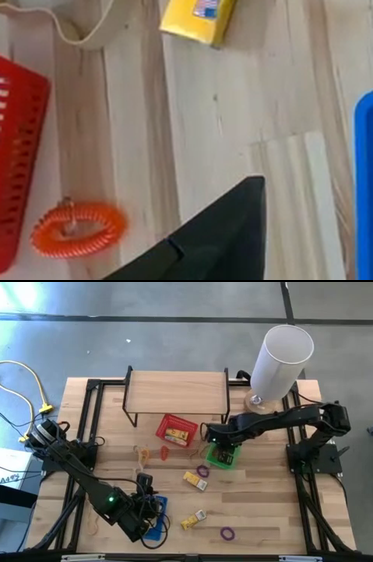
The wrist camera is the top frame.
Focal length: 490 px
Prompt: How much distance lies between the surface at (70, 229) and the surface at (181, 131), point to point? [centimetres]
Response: The distance is about 9.4 centimetres.

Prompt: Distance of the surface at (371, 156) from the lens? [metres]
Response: I'd estimate 0.155 metres.

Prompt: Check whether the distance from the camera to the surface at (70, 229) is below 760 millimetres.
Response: Yes

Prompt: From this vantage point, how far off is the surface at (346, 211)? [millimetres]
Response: Roughly 213 millimetres from the viewpoint.

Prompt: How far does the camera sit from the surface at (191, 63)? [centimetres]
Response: The surface at (191, 63) sits about 27.3 centimetres away.

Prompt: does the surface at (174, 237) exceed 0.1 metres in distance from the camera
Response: No

